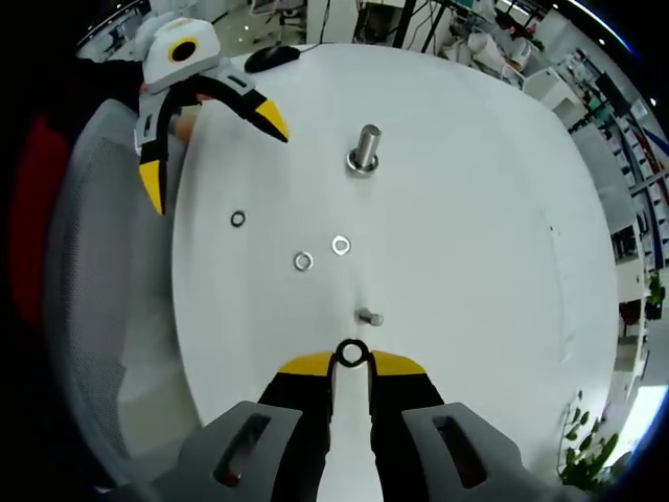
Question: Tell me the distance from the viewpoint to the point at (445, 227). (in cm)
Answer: It's 24.4 centimeters away.

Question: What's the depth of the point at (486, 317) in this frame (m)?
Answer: The depth is 0.225 meters.

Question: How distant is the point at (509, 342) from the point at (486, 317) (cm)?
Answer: Around 6.5 centimeters.

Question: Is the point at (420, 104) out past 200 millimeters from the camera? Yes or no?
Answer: yes

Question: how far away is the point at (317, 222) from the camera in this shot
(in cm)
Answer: Looks like 23.0 centimeters.

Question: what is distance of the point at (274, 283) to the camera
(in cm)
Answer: 21.3 centimeters or so.

